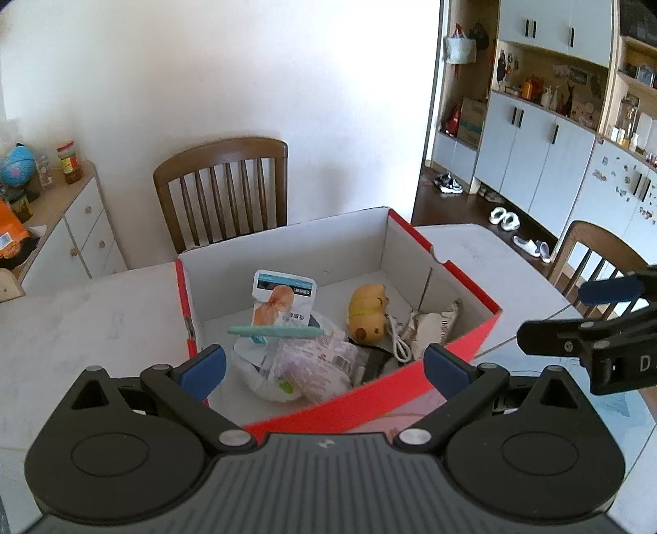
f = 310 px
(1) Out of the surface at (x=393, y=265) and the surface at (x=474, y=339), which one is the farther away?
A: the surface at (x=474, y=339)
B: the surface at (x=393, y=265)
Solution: B: the surface at (x=393, y=265)
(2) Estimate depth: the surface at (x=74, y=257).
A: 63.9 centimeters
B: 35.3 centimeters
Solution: A: 63.9 centimeters
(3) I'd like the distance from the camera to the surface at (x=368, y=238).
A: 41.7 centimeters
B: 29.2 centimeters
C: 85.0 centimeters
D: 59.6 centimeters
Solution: A: 41.7 centimeters
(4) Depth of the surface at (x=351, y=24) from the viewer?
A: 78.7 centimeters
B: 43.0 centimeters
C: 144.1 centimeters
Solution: A: 78.7 centimeters
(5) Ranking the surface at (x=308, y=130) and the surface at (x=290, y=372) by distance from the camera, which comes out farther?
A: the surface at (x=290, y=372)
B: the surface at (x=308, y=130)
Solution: B: the surface at (x=308, y=130)
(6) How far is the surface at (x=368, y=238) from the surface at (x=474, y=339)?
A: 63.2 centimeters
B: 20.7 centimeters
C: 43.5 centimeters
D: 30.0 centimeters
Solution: B: 20.7 centimeters
